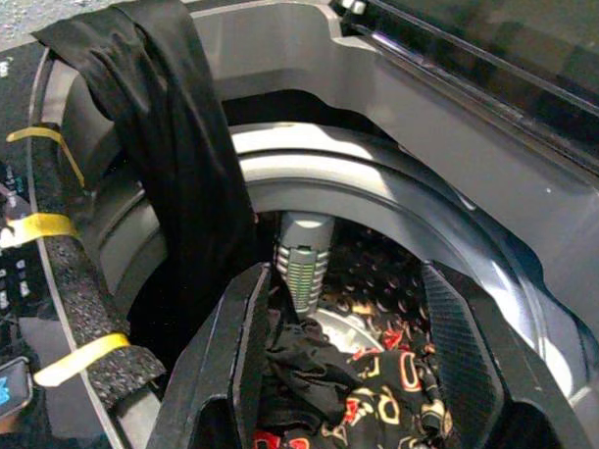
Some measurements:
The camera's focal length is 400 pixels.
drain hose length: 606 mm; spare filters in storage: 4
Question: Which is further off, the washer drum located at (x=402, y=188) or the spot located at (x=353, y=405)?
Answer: spot located at (x=353, y=405)

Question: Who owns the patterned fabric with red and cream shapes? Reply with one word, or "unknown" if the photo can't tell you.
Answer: unknown

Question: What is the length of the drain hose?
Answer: The drain hose is 606 mm long.

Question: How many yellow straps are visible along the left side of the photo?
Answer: three yellow straps

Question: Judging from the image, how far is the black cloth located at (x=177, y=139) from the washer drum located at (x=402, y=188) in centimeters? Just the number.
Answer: 24.4

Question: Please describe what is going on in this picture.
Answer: A gripper with two dark fingers reaches into a top-loading washing machine that holds dark and patterned clothes, with a black cloth draped over its edge.

